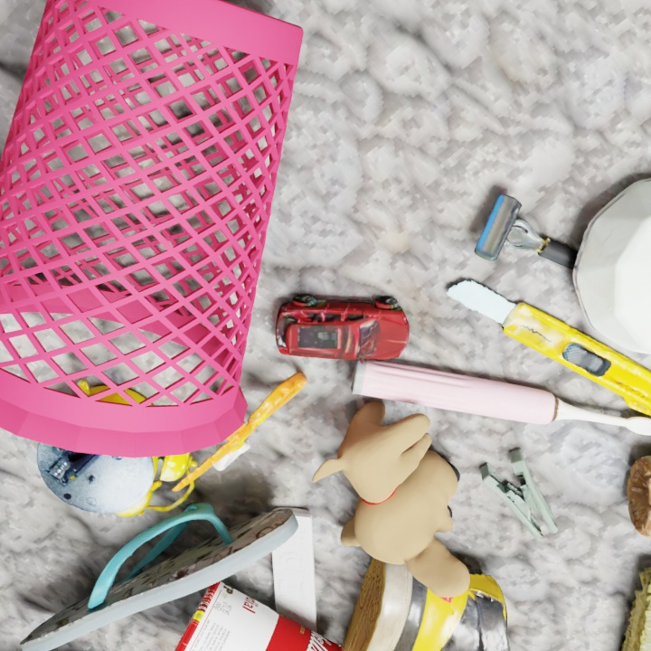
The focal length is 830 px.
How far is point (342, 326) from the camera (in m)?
0.55
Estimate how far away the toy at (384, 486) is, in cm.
58.7
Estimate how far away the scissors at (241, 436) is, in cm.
57.0
